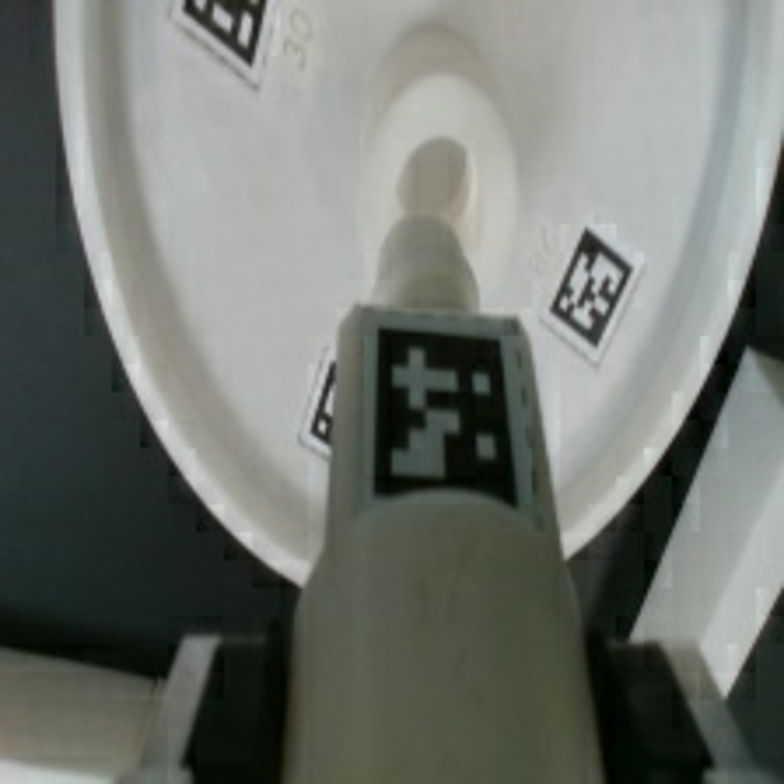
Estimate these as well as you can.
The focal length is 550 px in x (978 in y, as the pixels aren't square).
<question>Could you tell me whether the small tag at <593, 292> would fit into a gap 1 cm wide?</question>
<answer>no</answer>
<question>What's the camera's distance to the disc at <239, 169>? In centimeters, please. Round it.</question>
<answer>~17 cm</answer>
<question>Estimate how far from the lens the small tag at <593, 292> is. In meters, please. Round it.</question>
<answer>~0.19 m</answer>
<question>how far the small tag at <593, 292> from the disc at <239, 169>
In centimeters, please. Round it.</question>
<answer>~12 cm</answer>
